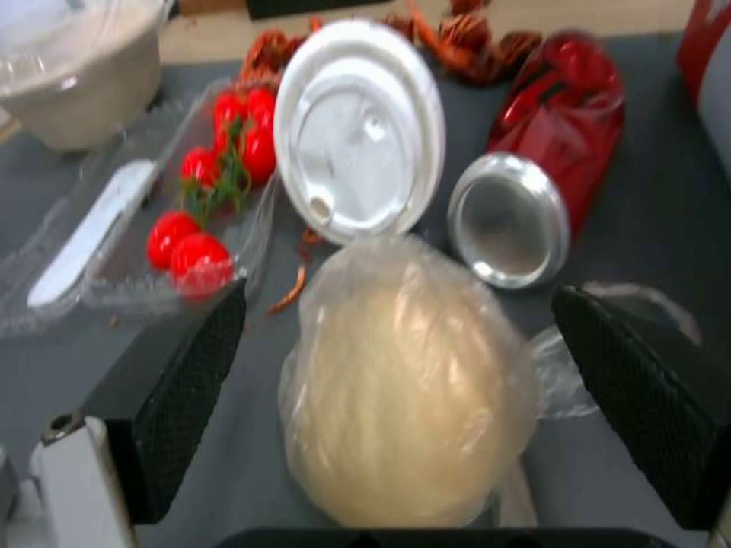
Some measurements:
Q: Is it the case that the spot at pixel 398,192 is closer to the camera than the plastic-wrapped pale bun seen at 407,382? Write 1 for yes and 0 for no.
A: 0
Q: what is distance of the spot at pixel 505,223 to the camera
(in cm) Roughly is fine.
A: 17 centimetres.
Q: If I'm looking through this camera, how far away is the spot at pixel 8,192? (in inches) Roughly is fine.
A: 13 inches.
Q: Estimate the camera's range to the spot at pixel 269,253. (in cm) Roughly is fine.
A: 23 centimetres.
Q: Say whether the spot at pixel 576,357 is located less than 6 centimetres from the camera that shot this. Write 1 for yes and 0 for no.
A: 0
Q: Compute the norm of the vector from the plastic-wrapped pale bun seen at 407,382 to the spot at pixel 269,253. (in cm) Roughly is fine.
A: 14 centimetres.
